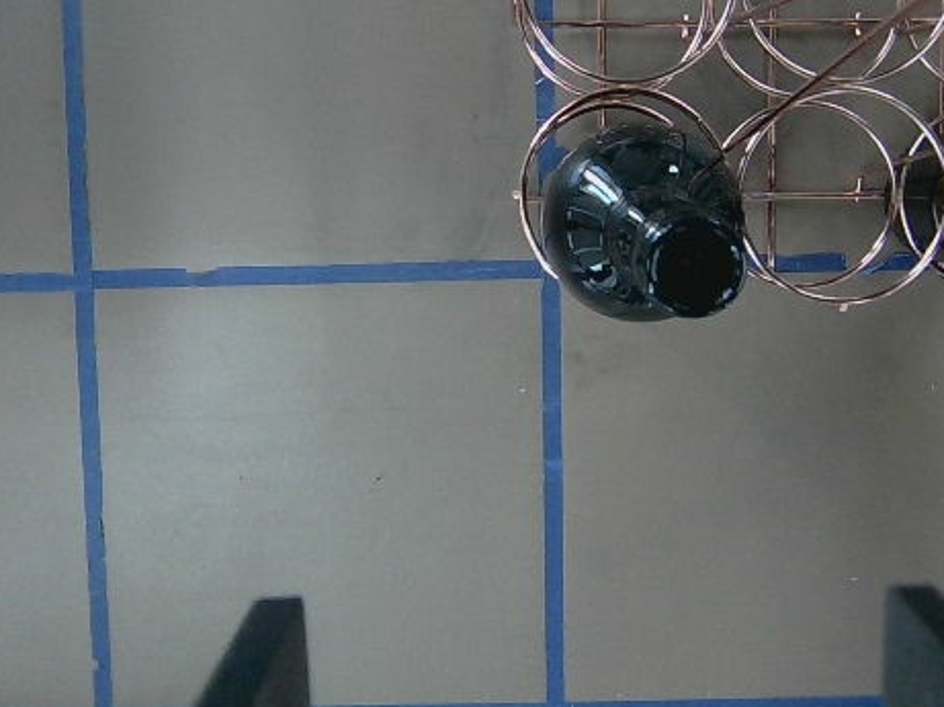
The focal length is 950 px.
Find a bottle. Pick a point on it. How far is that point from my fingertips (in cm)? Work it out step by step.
Where the fingertips would meet: at (590, 612), depth ~ 16.0 cm
Bottle: at (621, 181), depth ~ 32.0 cm
Ahead = object depth - fingertip depth = 32.0 - 16.0 = 16.0 cm
Right of the fingertips ~ 2.1 cm
Down from the fingertips ~ -8.5 cm
Distance = sqrt(ahead**2 + right**2 + down**2) = sqrt(16.0**2 + 2.1**2 + (-8.5)**2) = 18.2 cm
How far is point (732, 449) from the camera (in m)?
0.497
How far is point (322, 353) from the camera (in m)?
0.496
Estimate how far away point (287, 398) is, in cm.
49.8
